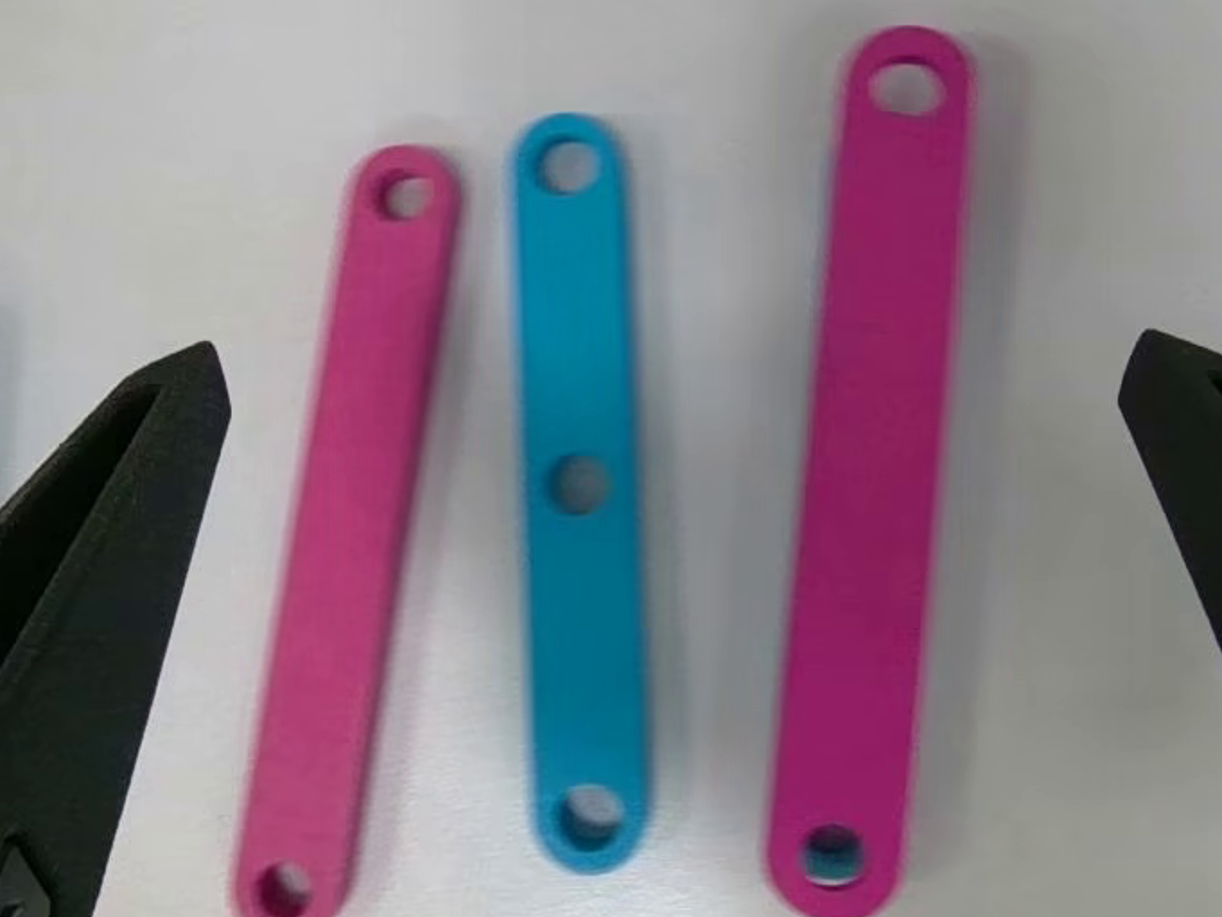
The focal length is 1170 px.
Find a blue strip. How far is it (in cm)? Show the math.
Pixel: (587, 594)
Edge pixels: (569, 115), (595, 872)
Span in the image = √((595 - 569)² + (872 - 115)²) = 757 px
Physical span ≈ 11.7 cm
Distance = focal length × physical span / span in the image = 1170 × 11.7 / 757 = 18.1 cm
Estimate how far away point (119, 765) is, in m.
0.099
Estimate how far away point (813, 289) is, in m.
0.184
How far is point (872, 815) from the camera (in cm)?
16.5
